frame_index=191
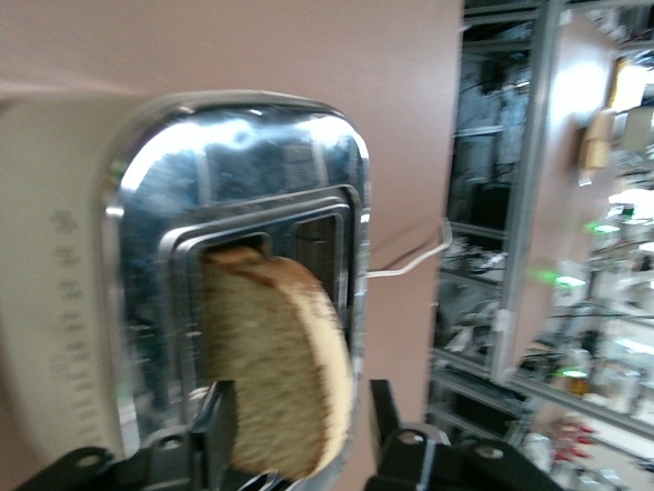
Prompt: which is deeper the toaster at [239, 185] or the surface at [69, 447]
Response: The surface at [69, 447]

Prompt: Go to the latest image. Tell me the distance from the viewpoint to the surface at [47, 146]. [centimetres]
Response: Roughly 17.2 cm

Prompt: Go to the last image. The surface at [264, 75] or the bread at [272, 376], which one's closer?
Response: The bread at [272, 376]

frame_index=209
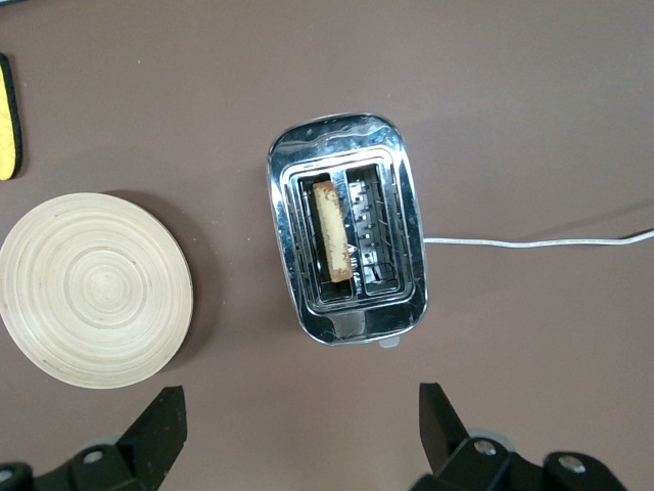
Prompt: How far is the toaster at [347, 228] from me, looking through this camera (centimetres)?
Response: Roughly 43.6 cm

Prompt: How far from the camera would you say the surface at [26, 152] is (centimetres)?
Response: Roughly 60.5 cm

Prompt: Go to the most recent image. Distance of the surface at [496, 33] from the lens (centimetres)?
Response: Roughly 56.3 cm

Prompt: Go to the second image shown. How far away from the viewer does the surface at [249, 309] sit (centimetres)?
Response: Roughly 63.2 cm

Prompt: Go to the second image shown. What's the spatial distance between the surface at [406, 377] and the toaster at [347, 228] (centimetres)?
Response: Roughly 32.6 cm

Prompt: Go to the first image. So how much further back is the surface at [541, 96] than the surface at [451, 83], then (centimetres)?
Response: Roughly 55.3 cm

